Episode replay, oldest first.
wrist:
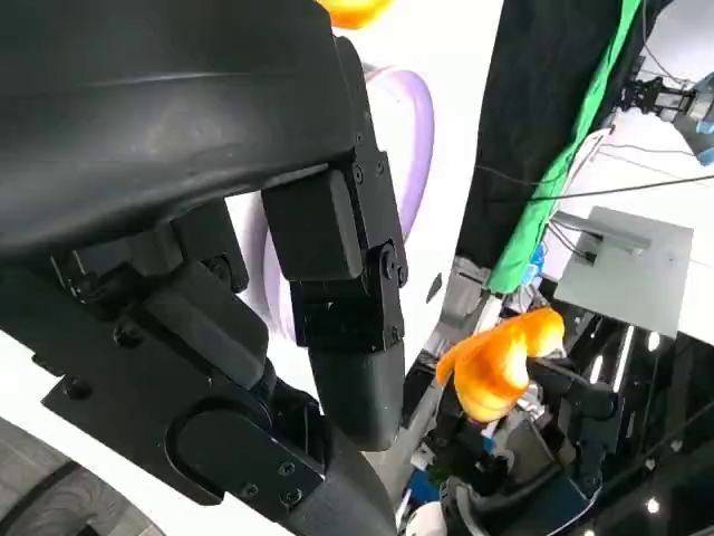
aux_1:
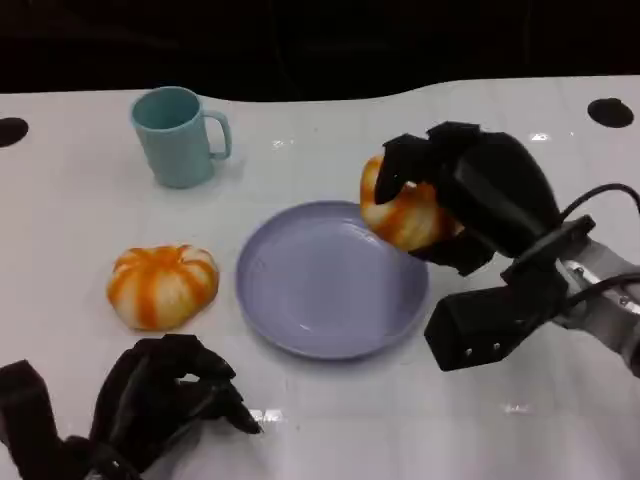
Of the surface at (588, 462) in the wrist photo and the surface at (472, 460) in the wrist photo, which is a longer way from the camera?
The surface at (472, 460) in the wrist photo.
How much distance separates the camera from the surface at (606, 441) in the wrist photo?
23.0 centimetres.
